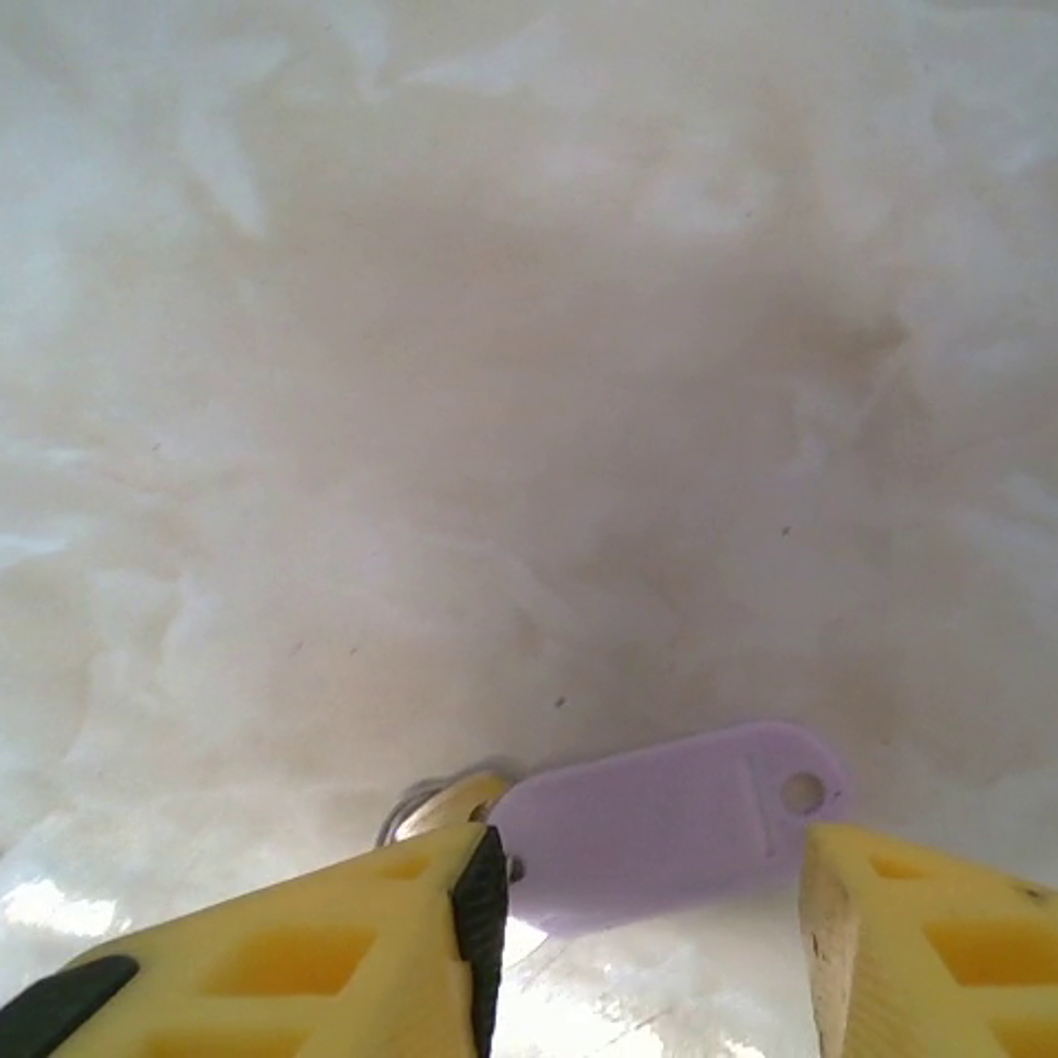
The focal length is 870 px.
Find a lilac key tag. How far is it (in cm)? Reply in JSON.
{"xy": [657, 821], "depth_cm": 11.5}
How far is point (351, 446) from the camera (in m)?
0.11
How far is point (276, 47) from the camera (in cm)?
11.3
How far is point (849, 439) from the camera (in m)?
0.12
